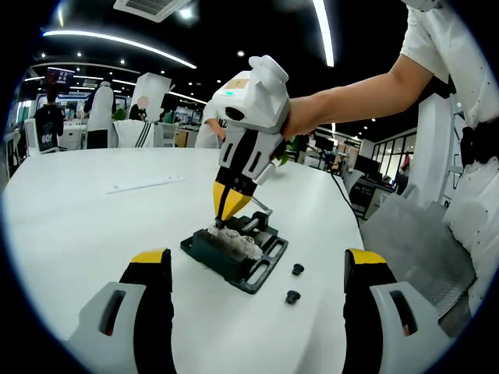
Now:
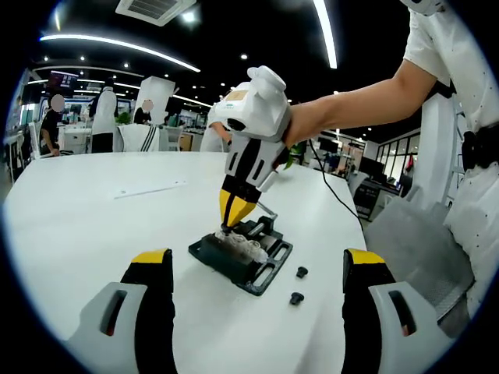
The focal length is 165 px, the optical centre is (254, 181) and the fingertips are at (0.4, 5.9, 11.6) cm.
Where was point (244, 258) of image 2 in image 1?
[237, 254]
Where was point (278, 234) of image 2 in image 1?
[273, 231]
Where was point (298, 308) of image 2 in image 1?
[295, 307]
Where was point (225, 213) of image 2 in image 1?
[220, 207]
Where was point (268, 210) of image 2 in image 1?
[263, 206]
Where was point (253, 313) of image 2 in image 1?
[249, 312]
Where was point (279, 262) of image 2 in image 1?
[274, 259]
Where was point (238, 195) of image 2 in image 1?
[234, 187]
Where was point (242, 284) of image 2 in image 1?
[236, 281]
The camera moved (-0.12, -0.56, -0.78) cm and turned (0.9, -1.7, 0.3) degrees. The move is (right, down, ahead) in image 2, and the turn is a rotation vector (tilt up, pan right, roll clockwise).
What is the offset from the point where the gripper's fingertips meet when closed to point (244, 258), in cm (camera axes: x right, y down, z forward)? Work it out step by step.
Match in image 1: (237, 254)
Lens distortion: small
Without the rotation = (237, 254) rotated by (-0.9, 1.7, -0.3) degrees = (242, 257)
Parallax in x = 242 - 244 = -2 px, too small to triangulate
Estimated depth ~ 20.4 cm
Right of the camera ~ -1.4 cm
Down from the camera ~ 10.3 cm
From the fingertips = (right, down, depth) - fingertips = (-1.4, 10.3, 20.4) - (0.4, 5.9, 11.6) = (-1.8, 4.4, 8.8) cm
Would the fingertips close on that exact spot? no
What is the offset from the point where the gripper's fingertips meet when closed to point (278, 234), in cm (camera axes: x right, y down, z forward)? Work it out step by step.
Match in image 1: (273, 231)
Lens distortion: small
Without the rotation = (273, 231) rotated by (-0.9, 1.7, -0.3) degrees = (278, 234)
Parallax in x = 278 - 278 = 0 px, too small to triangulate
Estimated depth ~ 31.9 cm
Right of the camera ~ 4.9 cm
Down from the camera ~ 10.8 cm
From the fingertips = (right, down, depth) - fingertips = (4.9, 10.8, 31.9) - (0.4, 5.9, 11.6) = (4.5, 4.9, 20.3) cm
Would the fingertips close on that exact spot? no
